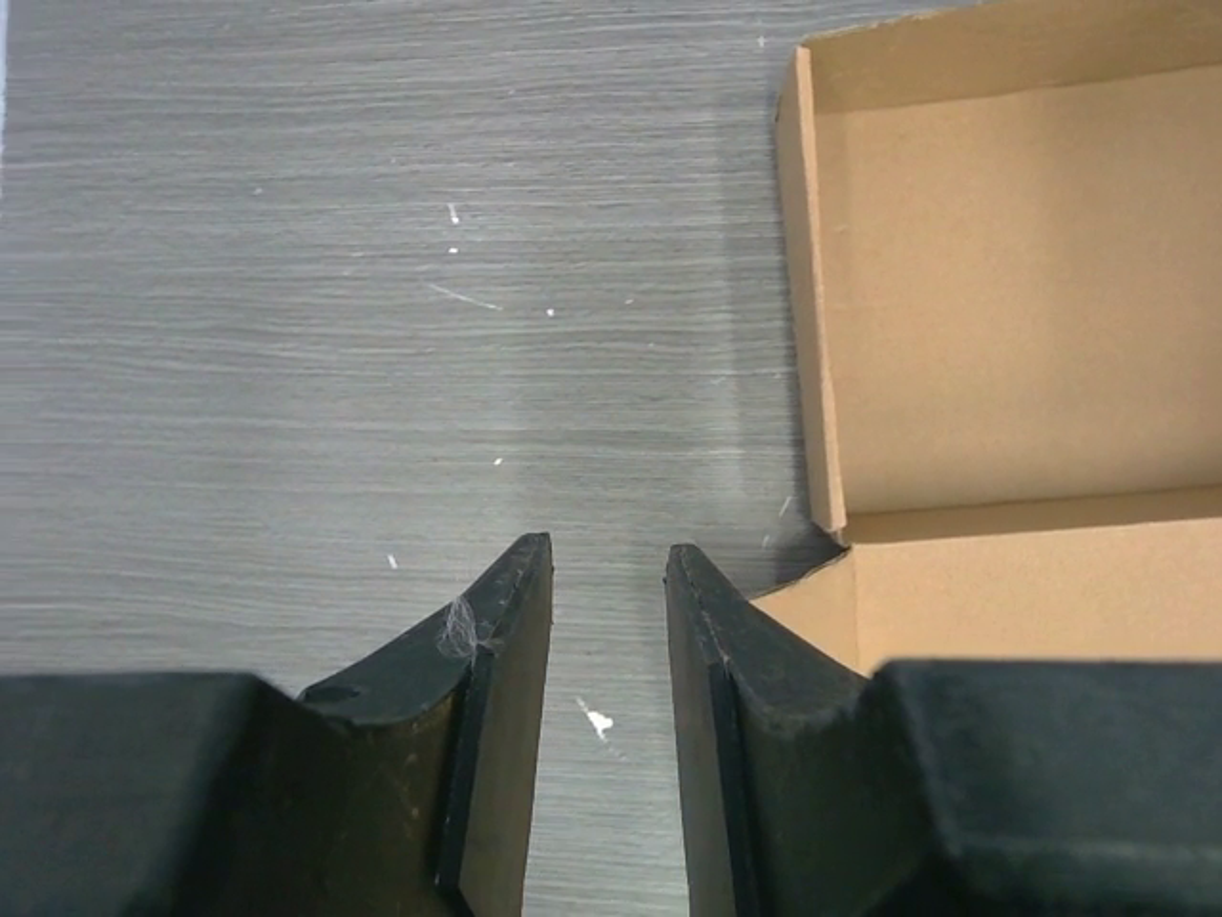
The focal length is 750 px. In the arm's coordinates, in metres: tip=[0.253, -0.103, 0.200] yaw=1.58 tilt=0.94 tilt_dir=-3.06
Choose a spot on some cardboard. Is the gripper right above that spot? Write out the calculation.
Cardboard: at (1003, 167)
Spot straight below the gripper: (648, 521)
Gap right in the image ≈ 0.155 m
Gap up in the image ≈ 0.155 m
Image right, in the arm's axes = (cos(yaw), sin(yaw)) = (cos(1.58), sin(1.58)) = (-0.009, 1.000)
Image up, in the arm's axes = (-sin(yaw), cos(yaw)) = (-1.000, -0.009)
Move = gap right × image right + gap up × image up = 0.155 × (-0.009, 1.000) + 0.155 × (-1.000, -0.009) = (-0.156, 0.154) m
Target = tip + move = (0.253, -0.103) + (-0.156, 0.154) = (0.097, 0.051) m
Distance to move = √((-0.156)² + 0.154²) = 0.219 m
Lined up (within 0.02 m)? 0.219 ≥ 0.02, so no
